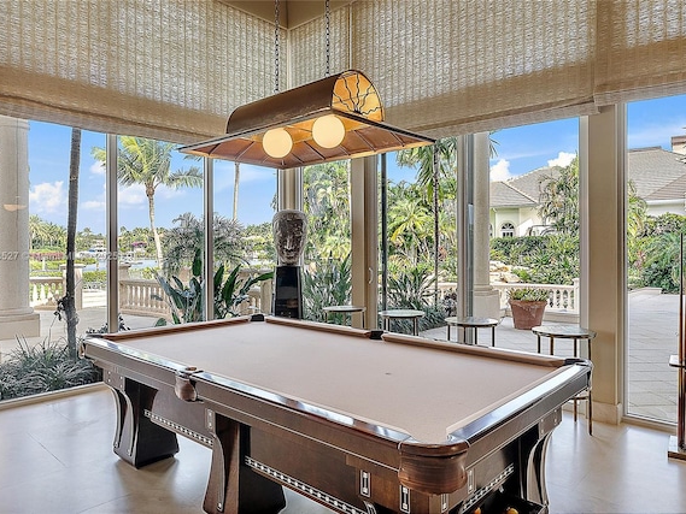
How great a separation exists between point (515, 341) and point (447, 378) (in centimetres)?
266

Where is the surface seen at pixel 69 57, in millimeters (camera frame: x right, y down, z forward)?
(-2389, -1748, 4140)

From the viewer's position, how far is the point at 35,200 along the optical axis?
4.38 meters

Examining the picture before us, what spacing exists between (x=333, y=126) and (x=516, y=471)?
1957 mm

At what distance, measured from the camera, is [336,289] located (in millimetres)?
5681

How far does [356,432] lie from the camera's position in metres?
1.47

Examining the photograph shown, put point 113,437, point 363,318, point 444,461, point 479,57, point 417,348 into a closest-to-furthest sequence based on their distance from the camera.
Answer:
point 444,461 → point 417,348 → point 113,437 → point 479,57 → point 363,318

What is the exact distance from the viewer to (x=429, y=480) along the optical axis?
1.32 m

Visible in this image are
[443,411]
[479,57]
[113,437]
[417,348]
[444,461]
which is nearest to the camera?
[444,461]

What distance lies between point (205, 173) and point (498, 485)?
4.64 m

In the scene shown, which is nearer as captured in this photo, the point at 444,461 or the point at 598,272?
the point at 444,461

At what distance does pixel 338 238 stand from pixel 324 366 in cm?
345

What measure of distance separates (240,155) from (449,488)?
273cm

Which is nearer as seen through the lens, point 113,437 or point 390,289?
point 113,437

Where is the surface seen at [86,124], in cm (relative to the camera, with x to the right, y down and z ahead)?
(-230, -119, 424)

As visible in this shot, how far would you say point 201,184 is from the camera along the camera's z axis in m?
5.51

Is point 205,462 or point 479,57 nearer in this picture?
point 205,462

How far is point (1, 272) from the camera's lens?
4.17 meters

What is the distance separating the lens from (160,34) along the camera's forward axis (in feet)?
15.5

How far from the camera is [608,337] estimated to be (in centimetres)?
366

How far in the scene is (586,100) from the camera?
3616 millimetres

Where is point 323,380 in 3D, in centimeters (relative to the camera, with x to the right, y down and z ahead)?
(-8, 54, 206)

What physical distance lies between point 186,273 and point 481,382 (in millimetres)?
4113
